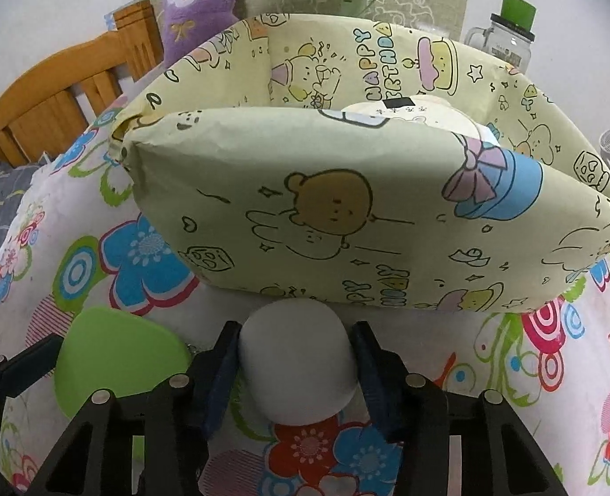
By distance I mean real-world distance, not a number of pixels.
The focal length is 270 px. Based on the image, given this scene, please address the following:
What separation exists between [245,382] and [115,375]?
0.072 m

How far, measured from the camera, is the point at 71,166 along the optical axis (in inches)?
8.22

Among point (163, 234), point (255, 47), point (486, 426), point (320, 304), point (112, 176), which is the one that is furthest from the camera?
point (112, 176)

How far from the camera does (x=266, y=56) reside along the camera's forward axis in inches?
5.95

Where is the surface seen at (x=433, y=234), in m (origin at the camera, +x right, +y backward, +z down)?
(0.035, -0.068, -0.004)

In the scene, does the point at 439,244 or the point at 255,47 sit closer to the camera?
the point at 439,244

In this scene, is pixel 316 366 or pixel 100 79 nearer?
pixel 316 366

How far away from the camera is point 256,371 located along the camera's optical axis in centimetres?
9.9

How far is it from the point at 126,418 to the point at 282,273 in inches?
3.03

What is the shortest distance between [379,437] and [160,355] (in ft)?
0.355

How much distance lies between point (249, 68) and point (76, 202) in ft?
0.609

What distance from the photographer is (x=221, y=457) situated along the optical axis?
0.298ft

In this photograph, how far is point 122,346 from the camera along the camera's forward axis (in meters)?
0.109

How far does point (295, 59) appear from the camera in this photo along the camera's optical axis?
0.515ft

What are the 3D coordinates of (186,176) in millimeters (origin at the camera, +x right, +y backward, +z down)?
(-29, -61, -18)

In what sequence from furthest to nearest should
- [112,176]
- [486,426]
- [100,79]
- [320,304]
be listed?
[100,79] → [112,176] → [320,304] → [486,426]

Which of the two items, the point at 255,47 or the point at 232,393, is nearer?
the point at 232,393

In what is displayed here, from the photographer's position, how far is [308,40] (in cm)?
14.4

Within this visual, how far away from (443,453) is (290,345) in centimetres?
7.0

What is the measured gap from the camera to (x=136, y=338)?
0.366 feet

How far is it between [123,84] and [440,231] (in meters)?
0.689

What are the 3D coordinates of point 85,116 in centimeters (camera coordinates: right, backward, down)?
(-58.5, -48.9, -36.4)

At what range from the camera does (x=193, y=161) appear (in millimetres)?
56
